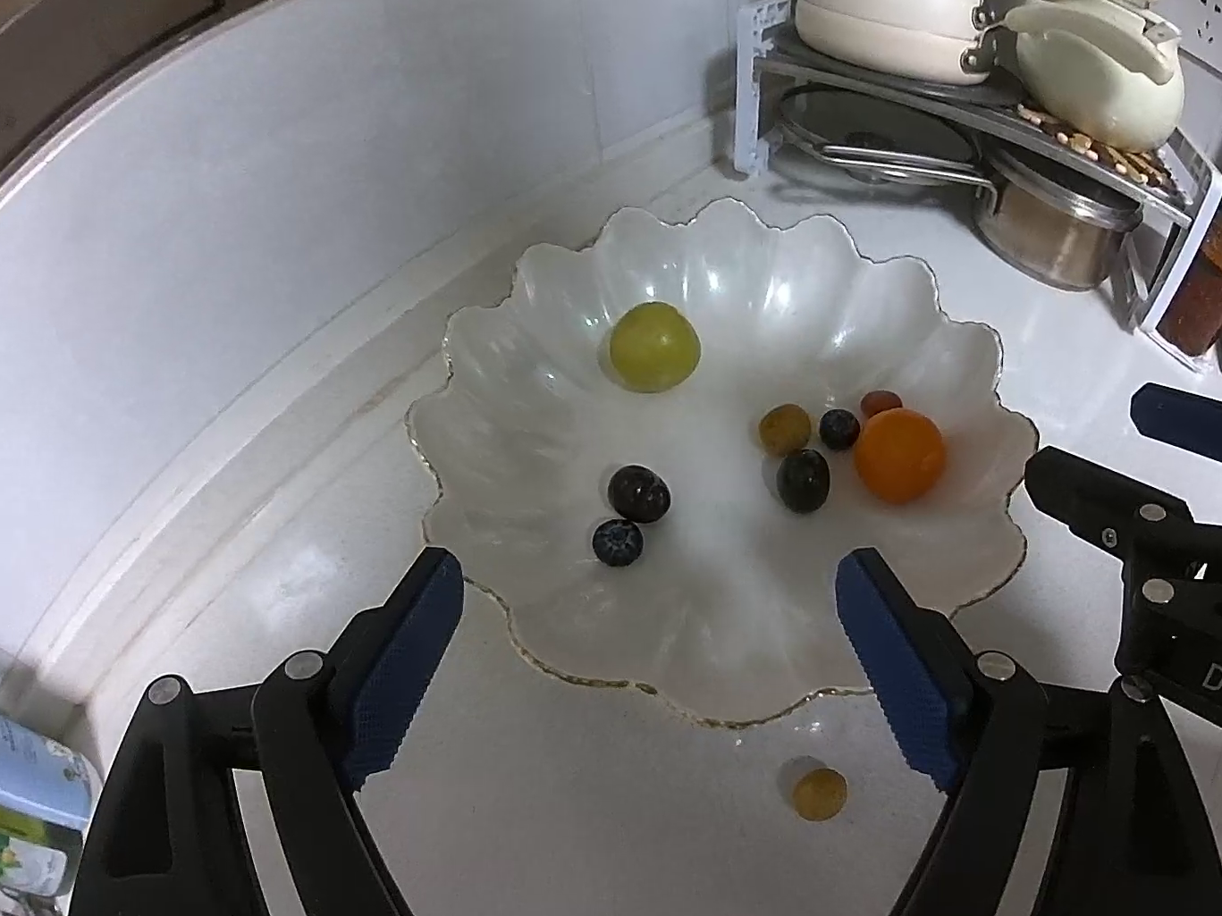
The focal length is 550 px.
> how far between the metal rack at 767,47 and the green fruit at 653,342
29.9 centimetres
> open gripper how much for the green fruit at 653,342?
4.5 centimetres
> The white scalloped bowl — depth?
22.3 centimetres
